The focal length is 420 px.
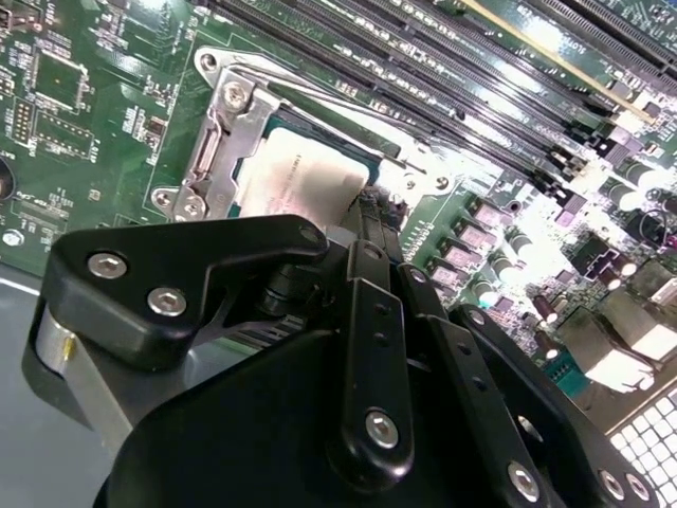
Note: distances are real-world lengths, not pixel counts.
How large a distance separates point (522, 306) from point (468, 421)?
0.439ft

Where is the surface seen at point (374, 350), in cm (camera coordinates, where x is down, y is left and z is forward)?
(1.8, -0.7, 7.8)

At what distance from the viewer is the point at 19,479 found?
0.22 metres

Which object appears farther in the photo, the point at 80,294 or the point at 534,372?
the point at 534,372

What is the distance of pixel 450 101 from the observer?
145mm

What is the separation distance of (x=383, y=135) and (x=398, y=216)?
0.03 m

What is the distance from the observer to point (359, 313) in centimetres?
8.6

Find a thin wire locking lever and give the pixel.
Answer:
(318, 97)

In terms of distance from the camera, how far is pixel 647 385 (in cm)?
17.3

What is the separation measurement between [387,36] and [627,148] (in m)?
0.09

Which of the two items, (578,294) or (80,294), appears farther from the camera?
(578,294)

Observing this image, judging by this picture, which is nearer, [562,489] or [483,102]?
[562,489]

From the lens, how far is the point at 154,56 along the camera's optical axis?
0.14 metres

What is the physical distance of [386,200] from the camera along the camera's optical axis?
0.533ft

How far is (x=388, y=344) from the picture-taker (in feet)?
0.27

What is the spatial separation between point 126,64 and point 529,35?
135 millimetres

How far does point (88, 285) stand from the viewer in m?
0.07

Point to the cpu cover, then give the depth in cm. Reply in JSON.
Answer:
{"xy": [224, 131], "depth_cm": 14.8}

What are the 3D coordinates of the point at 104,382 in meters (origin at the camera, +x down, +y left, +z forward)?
(0.021, 0.037, 0.065)
